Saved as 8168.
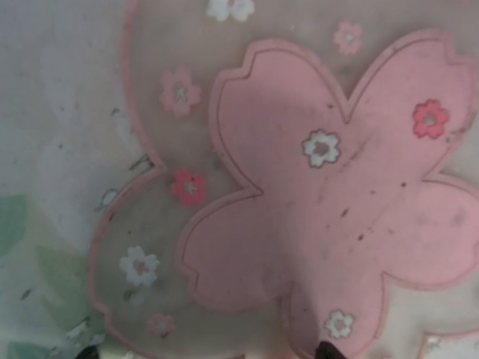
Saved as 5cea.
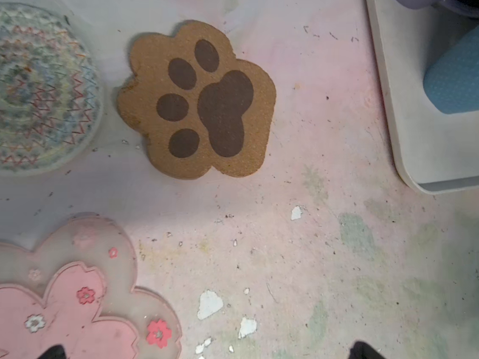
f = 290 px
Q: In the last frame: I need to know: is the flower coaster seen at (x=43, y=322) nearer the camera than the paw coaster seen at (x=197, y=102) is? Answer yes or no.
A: Yes.
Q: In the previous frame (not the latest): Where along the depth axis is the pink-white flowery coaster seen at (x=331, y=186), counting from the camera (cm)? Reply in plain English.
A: The pink-white flowery coaster seen at (x=331, y=186) is at a depth of 9.2 centimetres.
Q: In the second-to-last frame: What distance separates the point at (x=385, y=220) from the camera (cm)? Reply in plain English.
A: Relative to the camera, the point at (x=385, y=220) sits at a depth of 9.6 centimetres.
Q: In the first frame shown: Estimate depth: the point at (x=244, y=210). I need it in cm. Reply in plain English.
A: The point at (x=244, y=210) lies at roughly 8.8 centimetres from the camera.
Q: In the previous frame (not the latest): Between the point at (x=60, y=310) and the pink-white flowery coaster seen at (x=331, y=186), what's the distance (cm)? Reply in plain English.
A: The distance separating the point at (x=60, y=310) and the pink-white flowery coaster seen at (x=331, y=186) is roughly 9.2 centimetres.
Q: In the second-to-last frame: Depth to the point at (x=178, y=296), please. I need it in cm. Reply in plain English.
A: The picture puts the point at (x=178, y=296) at a depth of 8.8 centimetres.
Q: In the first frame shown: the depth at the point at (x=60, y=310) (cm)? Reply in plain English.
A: The point at (x=60, y=310) has a depth from the camera of 8.3 centimetres.
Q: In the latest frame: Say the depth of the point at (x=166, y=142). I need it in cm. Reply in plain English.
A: The distance from the camera to the point at (x=166, y=142) is 20.7 centimetres.
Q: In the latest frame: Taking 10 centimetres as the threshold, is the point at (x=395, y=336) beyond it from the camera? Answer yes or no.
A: Yes.
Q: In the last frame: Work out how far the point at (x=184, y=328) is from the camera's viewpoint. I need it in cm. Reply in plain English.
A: The scene depth at the point at (x=184, y=328) is 20.0 centimetres.
